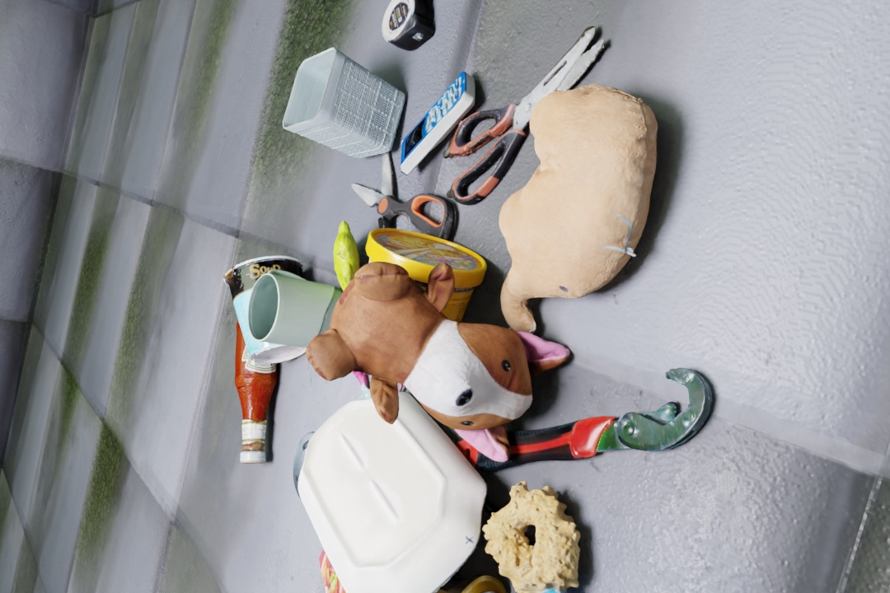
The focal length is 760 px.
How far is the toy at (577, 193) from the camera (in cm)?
62.8
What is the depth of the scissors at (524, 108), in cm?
74.2
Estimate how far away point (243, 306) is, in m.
0.951
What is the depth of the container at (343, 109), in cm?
90.1
